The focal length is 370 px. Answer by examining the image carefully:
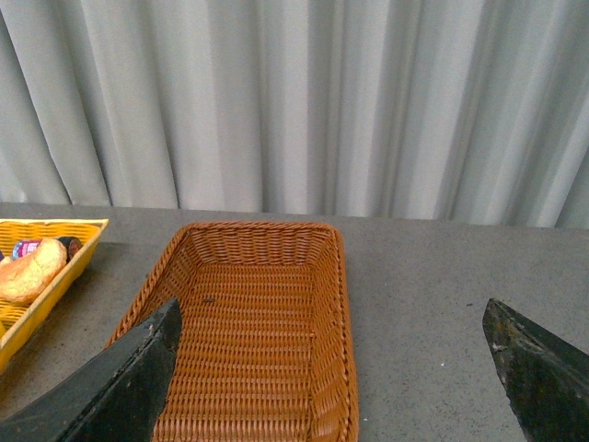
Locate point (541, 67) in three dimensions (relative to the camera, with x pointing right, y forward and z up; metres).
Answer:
(0.381, 0.561, 0.244)

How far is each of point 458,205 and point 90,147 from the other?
0.731 meters

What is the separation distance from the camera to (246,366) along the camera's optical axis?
0.400 metres

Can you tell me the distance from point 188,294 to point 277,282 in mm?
124

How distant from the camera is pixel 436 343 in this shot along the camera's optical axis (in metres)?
0.444

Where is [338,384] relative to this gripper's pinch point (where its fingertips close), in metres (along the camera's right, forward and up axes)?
(0.032, 0.239, -0.125)

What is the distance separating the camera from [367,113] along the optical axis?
2.079 ft

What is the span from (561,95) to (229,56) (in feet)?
1.805

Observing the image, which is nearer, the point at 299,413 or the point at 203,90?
the point at 299,413

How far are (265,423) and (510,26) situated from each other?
65.4 centimetres

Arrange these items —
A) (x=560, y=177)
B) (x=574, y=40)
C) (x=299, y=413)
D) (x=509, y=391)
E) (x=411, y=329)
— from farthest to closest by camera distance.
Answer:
(x=560, y=177) → (x=574, y=40) → (x=411, y=329) → (x=299, y=413) → (x=509, y=391)

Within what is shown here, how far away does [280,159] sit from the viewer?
0.695m

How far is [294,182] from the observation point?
0.709 metres

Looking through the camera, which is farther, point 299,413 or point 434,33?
point 434,33

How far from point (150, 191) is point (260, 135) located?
252mm

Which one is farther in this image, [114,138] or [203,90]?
[114,138]

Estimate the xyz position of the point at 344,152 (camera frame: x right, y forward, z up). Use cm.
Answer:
(9.3, 68.8, 13.7)

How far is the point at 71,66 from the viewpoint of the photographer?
0.628 meters

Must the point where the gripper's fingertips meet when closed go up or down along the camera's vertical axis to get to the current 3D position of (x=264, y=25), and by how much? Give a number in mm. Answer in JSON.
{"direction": "up", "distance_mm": 342}

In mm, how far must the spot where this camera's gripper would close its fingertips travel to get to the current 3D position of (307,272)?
451

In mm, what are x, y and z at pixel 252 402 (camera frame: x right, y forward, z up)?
(-42, 364, -177)

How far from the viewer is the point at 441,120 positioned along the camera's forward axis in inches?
24.76

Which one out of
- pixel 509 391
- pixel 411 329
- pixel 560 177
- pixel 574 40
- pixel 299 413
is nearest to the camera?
pixel 509 391

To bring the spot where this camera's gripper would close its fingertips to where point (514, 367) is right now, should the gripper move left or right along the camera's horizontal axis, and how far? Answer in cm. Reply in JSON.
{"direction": "right", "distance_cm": 4.4}

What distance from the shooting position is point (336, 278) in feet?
1.489

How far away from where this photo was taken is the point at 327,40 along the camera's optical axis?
0.592 metres

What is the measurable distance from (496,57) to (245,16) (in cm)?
41.0
